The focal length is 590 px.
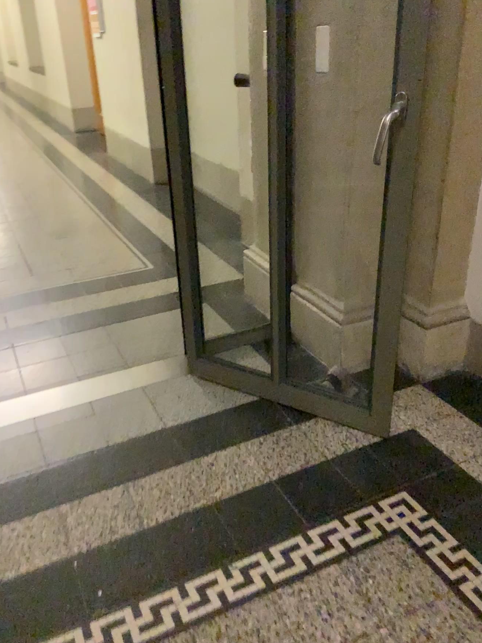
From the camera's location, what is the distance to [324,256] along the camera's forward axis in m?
2.22

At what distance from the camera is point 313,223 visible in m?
2.19

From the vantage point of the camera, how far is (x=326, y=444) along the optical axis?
194cm

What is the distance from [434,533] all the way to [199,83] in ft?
12.2

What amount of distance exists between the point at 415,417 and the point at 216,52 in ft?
10.6

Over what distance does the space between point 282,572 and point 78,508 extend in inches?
24.5

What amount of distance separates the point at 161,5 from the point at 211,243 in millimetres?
2054

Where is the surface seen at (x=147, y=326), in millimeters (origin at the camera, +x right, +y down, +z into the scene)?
(-437, 21, 2747)

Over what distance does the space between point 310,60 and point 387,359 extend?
3.41 ft

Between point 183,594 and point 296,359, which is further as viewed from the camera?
point 296,359

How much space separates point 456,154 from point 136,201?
3426mm

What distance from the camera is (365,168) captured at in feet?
6.63

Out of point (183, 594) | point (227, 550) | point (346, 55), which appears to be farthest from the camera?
point (346, 55)

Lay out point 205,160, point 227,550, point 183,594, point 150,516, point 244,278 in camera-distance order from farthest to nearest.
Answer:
1. point 205,160
2. point 244,278
3. point 150,516
4. point 227,550
5. point 183,594

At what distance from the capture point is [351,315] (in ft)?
7.44

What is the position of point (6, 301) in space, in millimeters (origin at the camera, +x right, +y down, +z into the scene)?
(-1224, -106, 3071)

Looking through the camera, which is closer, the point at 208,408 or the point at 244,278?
the point at 208,408

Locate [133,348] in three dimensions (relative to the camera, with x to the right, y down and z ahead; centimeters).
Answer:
(-47, 12, 257)

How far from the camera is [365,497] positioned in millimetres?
1720

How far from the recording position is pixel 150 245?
3850 millimetres

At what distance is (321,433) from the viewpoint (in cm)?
199

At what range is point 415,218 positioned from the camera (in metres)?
2.09

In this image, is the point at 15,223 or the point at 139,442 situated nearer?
the point at 139,442
